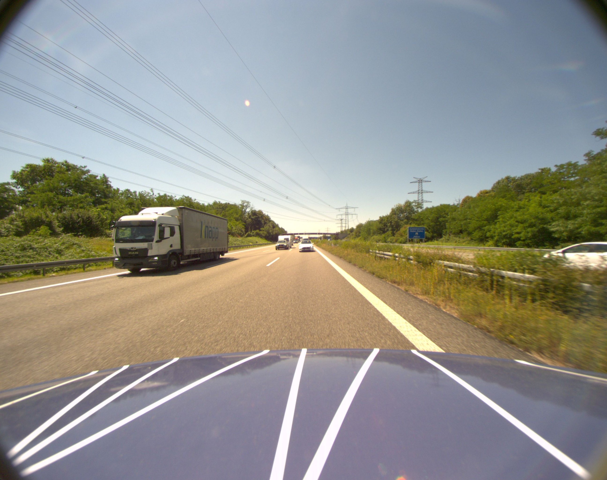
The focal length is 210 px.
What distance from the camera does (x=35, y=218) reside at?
1847cm

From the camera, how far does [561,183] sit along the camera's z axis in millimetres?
39850

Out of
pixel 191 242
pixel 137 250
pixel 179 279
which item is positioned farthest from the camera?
pixel 191 242

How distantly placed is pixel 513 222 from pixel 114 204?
217 ft

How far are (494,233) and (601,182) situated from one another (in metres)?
12.1

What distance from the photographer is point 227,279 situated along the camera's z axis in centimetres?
938

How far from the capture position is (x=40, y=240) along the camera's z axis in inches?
602

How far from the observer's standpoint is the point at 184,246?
42.3 feet

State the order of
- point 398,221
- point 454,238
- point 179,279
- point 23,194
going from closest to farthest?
point 179,279, point 23,194, point 454,238, point 398,221

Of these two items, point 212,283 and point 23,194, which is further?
point 23,194

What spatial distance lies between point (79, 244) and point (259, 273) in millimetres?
17051

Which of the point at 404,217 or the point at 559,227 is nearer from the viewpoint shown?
the point at 559,227

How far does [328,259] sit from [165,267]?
35.9 ft

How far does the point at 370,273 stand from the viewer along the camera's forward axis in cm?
931

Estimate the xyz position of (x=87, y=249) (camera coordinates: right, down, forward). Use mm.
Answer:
(-17469, 550, 17155)

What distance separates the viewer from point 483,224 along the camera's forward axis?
1514 inches

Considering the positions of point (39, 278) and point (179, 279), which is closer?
point (179, 279)

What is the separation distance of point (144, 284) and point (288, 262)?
889cm

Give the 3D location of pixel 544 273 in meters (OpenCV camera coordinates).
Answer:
(4.52, 0.58, 4.02)

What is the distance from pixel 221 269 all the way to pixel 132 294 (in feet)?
19.1

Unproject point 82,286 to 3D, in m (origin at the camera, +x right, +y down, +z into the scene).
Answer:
(-9.01, 1.81, 8.66)

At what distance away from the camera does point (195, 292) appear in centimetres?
709

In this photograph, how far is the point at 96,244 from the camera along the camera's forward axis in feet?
63.6
